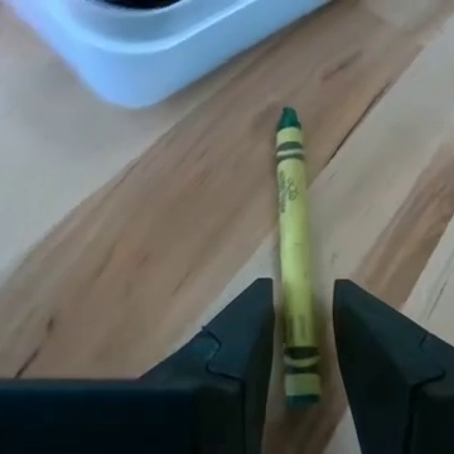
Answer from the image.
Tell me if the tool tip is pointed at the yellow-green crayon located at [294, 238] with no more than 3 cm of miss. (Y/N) Y
